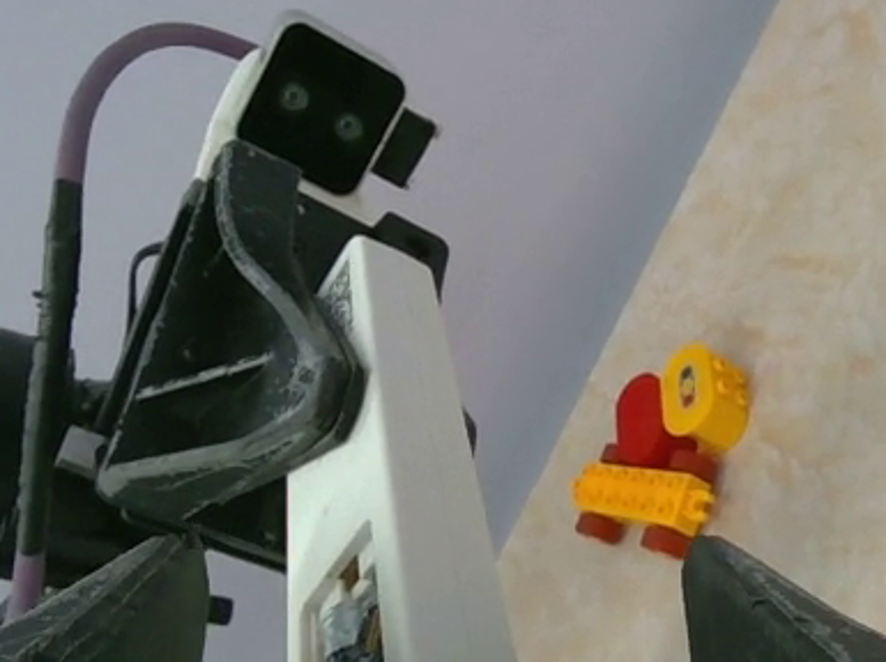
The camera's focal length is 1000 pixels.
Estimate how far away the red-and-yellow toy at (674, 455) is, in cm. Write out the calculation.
Physical size ≈ 7.2 cm
Edge pixels: (615, 425), (717, 478)
Size in pixels = √((717 - 615)² + (478 - 425)²) = 115 px
Distance from the camera = focal length × physical size / size in pixels = 1000 × 7.2 / 115 = 62.6 cm
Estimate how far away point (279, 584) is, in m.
0.74
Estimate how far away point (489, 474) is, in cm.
78.7
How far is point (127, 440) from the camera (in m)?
0.23
